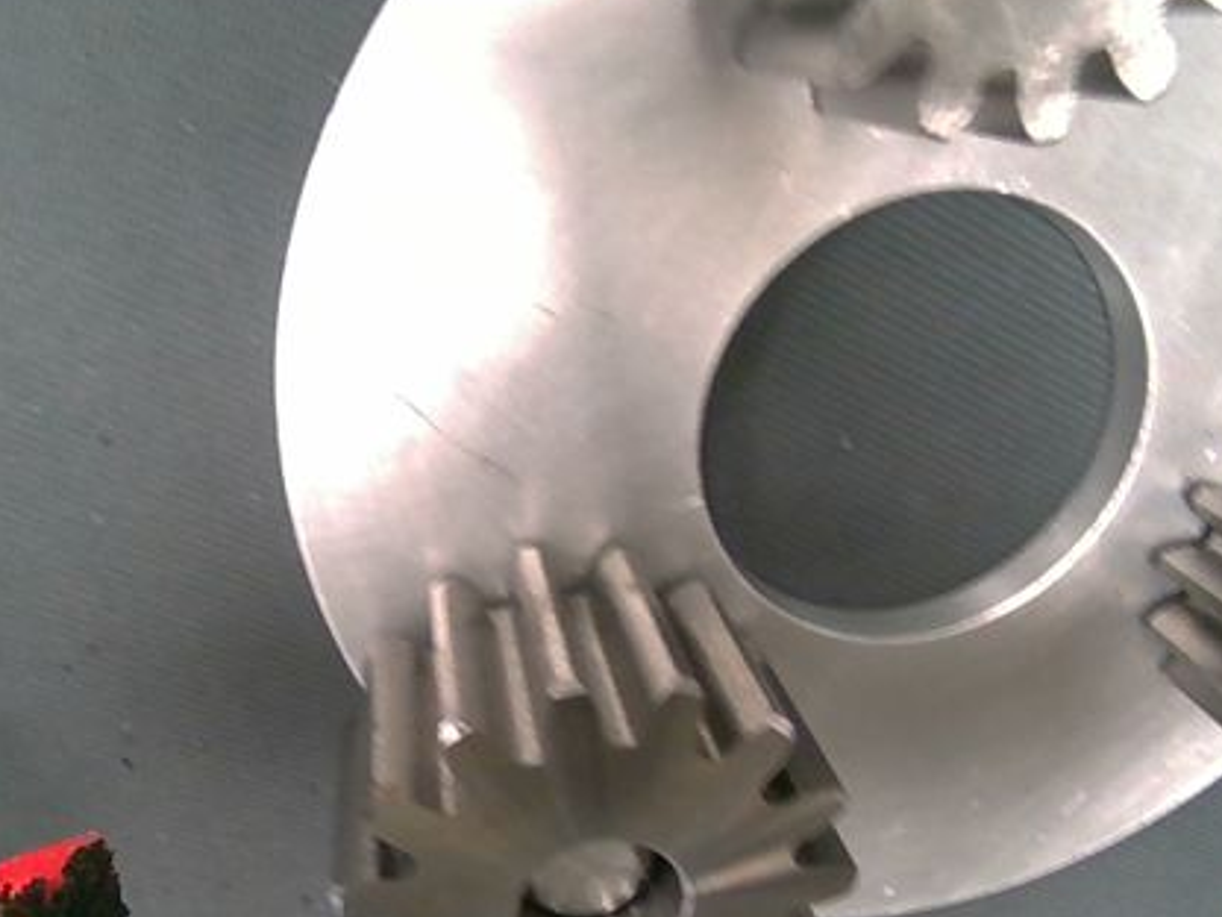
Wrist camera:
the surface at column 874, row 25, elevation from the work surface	0.033 meters
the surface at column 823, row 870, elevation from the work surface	0.040 meters
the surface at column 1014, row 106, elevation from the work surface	0.034 meters
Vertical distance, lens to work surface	0.123 meters
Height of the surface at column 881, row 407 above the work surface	0.000 meters
